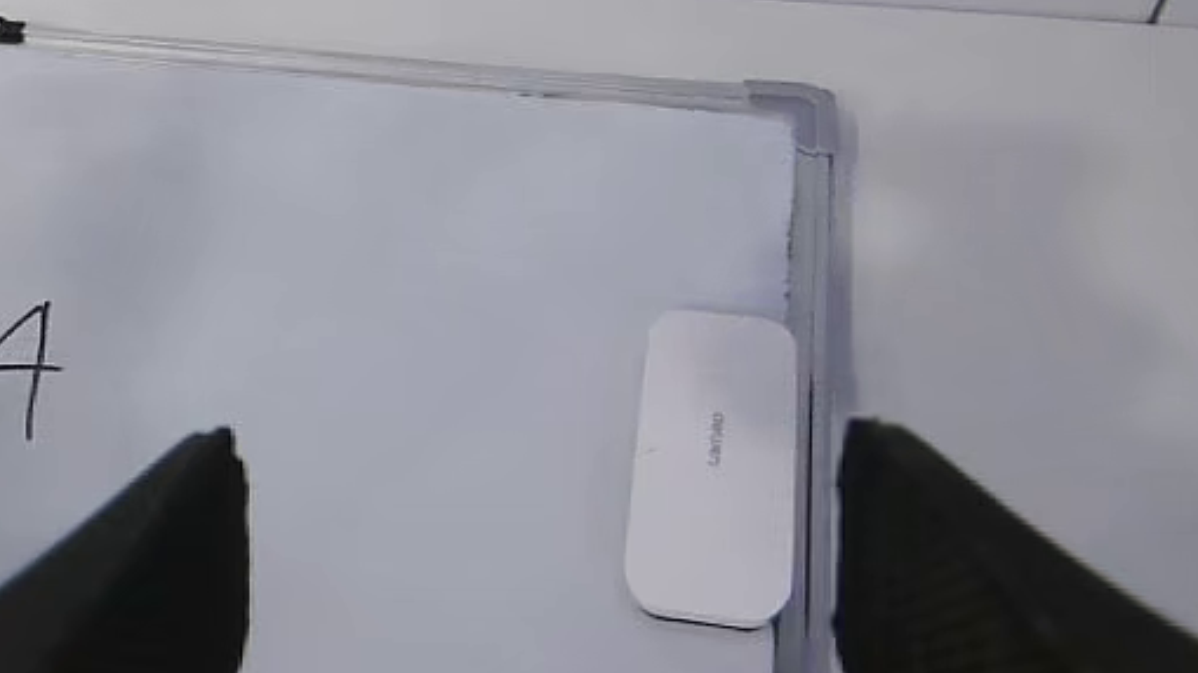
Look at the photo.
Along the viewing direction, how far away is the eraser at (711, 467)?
About 45.8 centimetres
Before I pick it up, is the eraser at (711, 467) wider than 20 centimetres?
No
